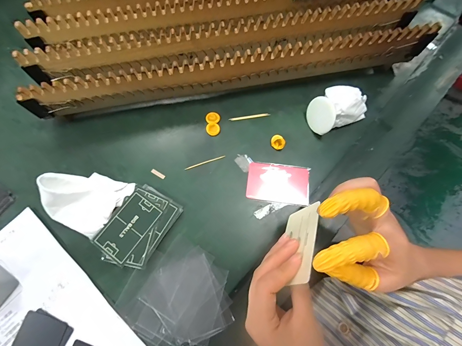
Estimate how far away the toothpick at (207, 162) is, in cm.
34.8
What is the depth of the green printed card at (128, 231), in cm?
31.0
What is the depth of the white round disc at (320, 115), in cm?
34.6
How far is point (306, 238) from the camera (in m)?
0.238
